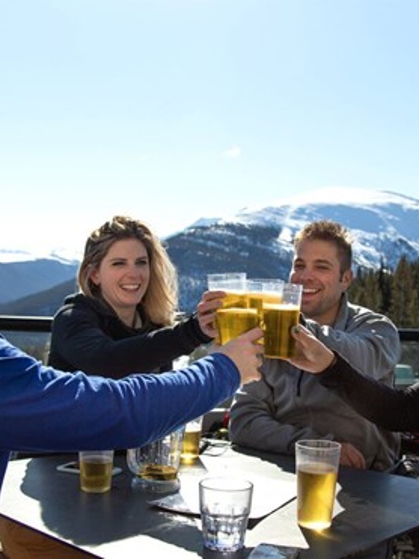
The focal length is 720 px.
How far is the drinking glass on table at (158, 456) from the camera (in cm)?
219.5
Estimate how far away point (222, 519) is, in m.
1.626
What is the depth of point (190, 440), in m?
2.496
